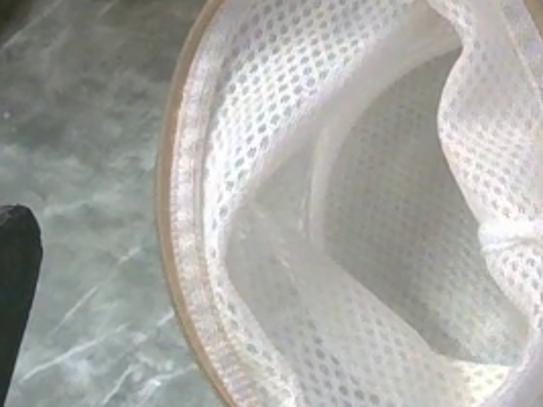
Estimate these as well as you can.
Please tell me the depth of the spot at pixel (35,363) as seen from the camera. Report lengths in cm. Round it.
In camera coordinates, the spot at pixel (35,363) has a depth of 38 cm.

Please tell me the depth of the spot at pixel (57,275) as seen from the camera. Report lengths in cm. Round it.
In camera coordinates, the spot at pixel (57,275) has a depth of 39 cm.

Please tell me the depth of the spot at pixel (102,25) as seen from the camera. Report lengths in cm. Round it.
In camera coordinates, the spot at pixel (102,25) has a depth of 45 cm.

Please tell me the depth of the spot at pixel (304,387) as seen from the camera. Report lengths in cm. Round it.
In camera coordinates, the spot at pixel (304,387) has a depth of 25 cm.

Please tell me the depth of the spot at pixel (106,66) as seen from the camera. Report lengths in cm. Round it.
In camera coordinates, the spot at pixel (106,66) has a depth of 44 cm.

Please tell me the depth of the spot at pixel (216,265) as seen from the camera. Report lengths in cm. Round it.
In camera coordinates, the spot at pixel (216,265) has a depth of 25 cm.

